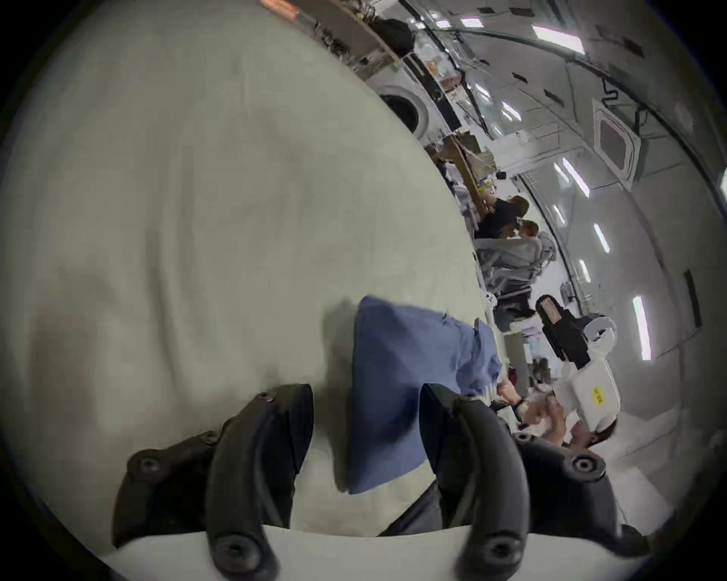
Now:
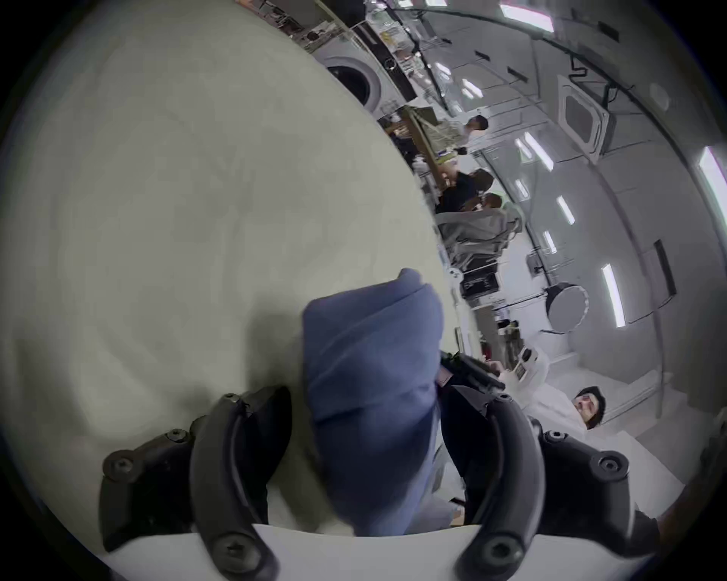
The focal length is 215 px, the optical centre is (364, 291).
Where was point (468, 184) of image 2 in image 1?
[506, 211]
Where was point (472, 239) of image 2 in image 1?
[508, 265]
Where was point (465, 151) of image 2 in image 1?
[504, 176]
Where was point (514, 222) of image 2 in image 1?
[549, 250]
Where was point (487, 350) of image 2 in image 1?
[514, 376]
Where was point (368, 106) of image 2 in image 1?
[416, 134]
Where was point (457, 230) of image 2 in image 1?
[493, 256]
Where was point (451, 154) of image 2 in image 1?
[491, 181]
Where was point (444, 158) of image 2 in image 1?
[485, 186]
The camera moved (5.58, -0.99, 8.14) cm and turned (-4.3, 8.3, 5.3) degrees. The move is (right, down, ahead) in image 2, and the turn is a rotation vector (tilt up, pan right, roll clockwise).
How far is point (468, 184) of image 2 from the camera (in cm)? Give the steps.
In image 1: (506, 211)
Lens distortion: too large to triangulate
Estimated depth ~ 137.0 cm
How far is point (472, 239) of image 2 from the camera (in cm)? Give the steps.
In image 1: (508, 265)
Lens distortion: too large to triangulate
Estimated depth ~ 144.5 cm
